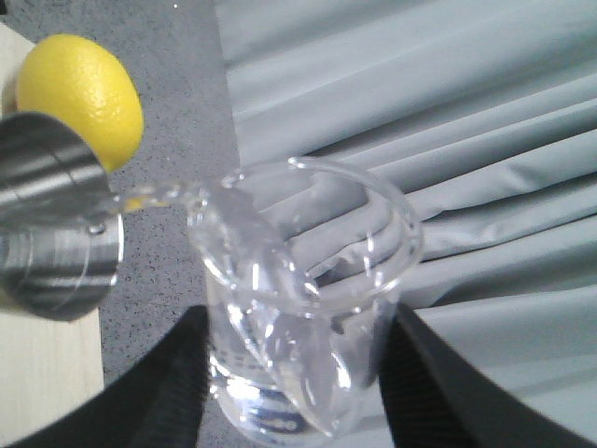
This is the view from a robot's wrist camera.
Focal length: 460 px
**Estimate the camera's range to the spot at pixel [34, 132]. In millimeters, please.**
106 millimeters

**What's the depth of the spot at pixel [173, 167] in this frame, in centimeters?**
47.5 centimeters

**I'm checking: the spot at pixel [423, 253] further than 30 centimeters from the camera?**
yes

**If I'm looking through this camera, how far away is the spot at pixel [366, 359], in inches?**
4.0 inches

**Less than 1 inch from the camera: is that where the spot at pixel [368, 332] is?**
no

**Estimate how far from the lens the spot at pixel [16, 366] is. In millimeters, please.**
226 millimeters

